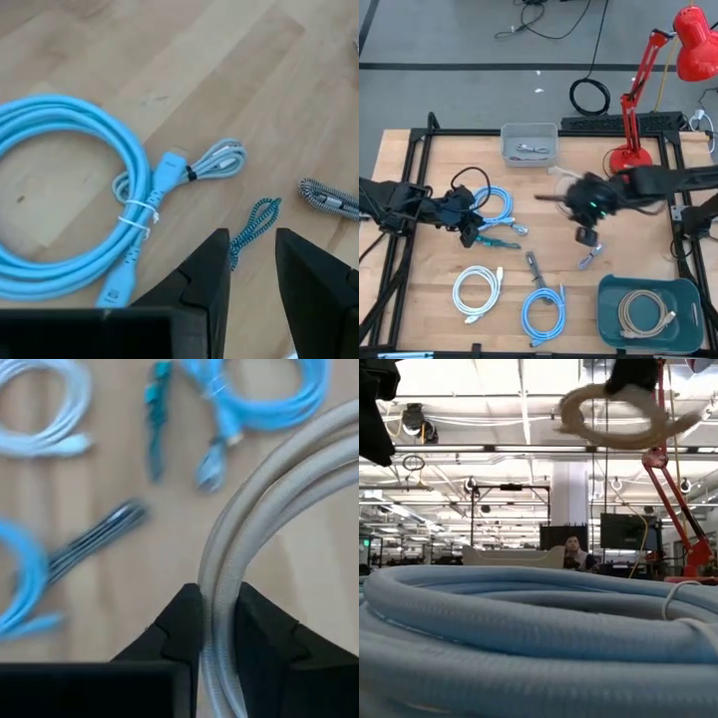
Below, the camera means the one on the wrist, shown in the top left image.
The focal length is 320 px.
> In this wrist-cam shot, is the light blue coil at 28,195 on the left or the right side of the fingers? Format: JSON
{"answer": "left"}
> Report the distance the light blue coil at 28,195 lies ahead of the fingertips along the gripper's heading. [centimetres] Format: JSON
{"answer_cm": 11.9}
